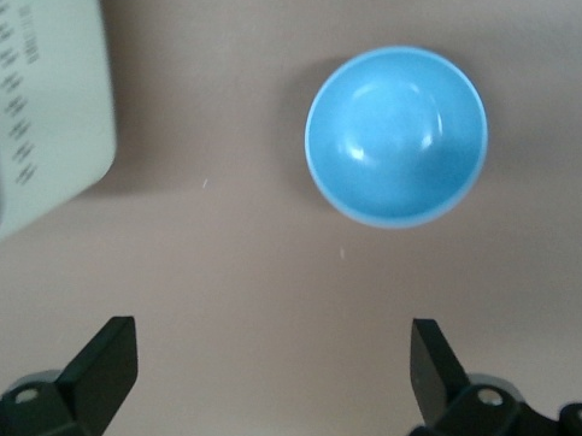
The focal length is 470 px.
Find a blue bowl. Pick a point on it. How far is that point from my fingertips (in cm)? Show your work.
Where the fingertips would meet: at (273, 346), depth ≈ 16.4 cm
Blue bowl: at (397, 135), depth ≈ 38.4 cm
Forward = object depth - fingertip depth = 38.4 - 16.4 = 22.0 cm
Right of the fingertips ≈ 8.8 cm
Down from the fingertips ≈ -9.1 cm
Total distance = √(forward² + right² + down²) = √(22.0² + 8.8² + (-9.1)²) = 25.4 cm
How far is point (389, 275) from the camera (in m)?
0.436
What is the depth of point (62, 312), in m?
0.457
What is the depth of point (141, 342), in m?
0.462
